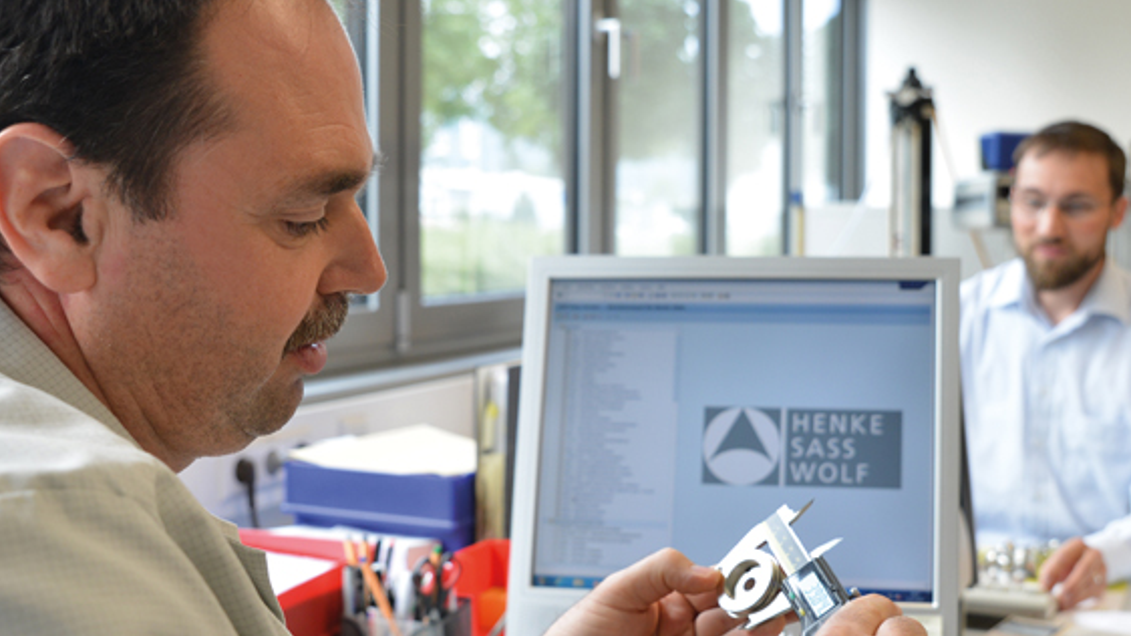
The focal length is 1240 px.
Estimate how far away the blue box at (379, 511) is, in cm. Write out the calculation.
Opposite edges: (285, 499), (474, 513)
Real size ≈ 24.9 cm
Size in pixels = sqrt((474 - 285)^2 + (513 - 499)^2) = 190 px
Depth = focal length * real size / size in pixels = 1240 * 24.9 / 190 = 162.5 cm
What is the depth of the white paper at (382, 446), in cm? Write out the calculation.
Opposite edges: (288, 453), (476, 458)
Real size ≈ 26.2 cm
Size in pixels = sqrt((476 - 288)^2 + (458 - 453)^2) = 188 px
Depth = focal length * real size / size in pixels = 1240 * 26.2 / 188 = 172.8 cm
